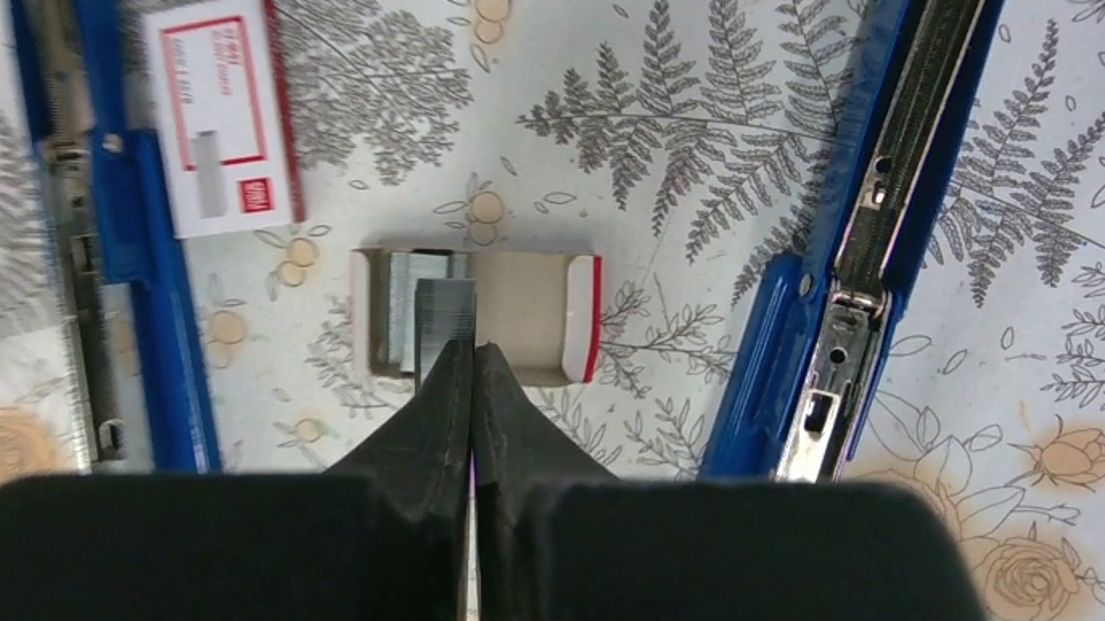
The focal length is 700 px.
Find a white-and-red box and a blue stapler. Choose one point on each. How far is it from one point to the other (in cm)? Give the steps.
White-and-red box: pixel (213, 55), depth ≈ 20.6 cm
Blue stapler: pixel (833, 293), depth ≈ 17.4 cm
Difference in the image plane ≈ 18.2 cm
Depth difference = 20.6 − 17.4 = 3.2 cm
Total distance = √(difference in the image plane² + depth difference²) = √(18.2² + 3.2²) = 18.5 cm
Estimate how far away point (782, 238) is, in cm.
20.1
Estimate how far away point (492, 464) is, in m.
0.083
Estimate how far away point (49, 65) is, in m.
0.201
